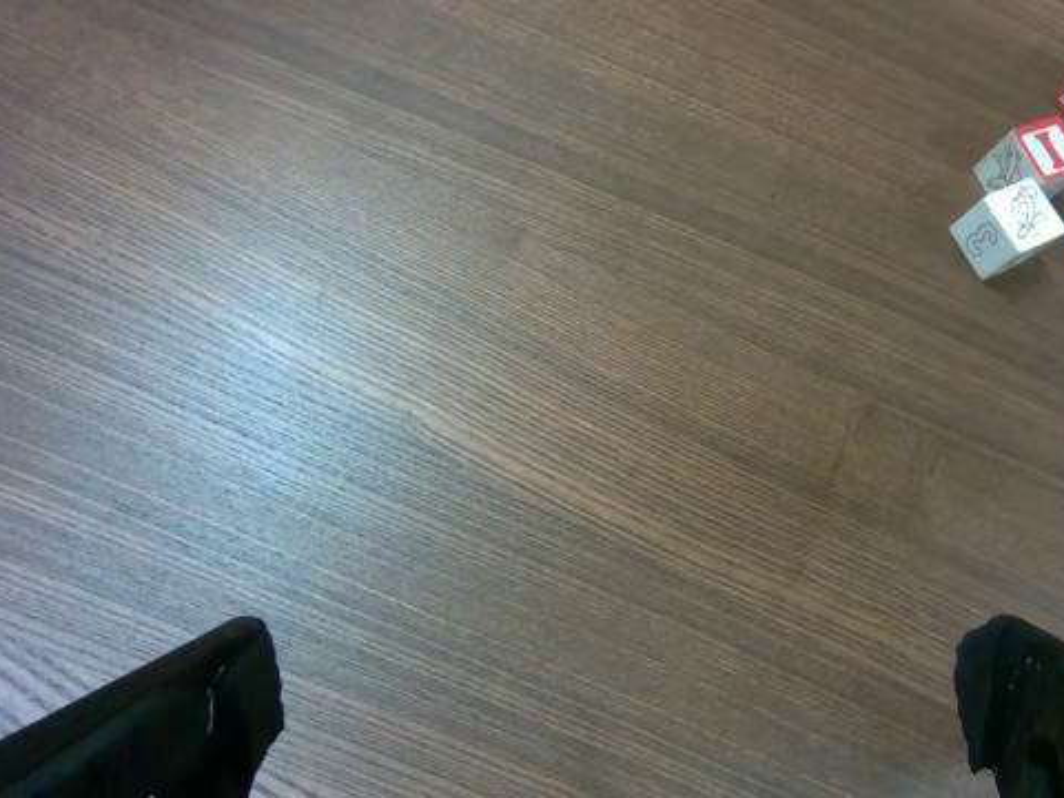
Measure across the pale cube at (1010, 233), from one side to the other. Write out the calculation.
True span: about 3.2 cm
Edges: (987, 195), (1025, 257)
Apparent span = sqrt((1025 - 987)^2 + (257 - 195)^2) = 73 px
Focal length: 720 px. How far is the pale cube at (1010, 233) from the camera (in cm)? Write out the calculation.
Distance = focal length * true span / apparent span = 720 * 3.2 / 73 = 31.6 cm
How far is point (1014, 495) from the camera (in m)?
0.307
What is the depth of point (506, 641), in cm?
25.7
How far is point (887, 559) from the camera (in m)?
0.289
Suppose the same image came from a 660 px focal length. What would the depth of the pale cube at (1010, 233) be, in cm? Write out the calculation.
Distance = focal length * true span / apparent span = 660 * 3.2 / 73 = 28.9 cm
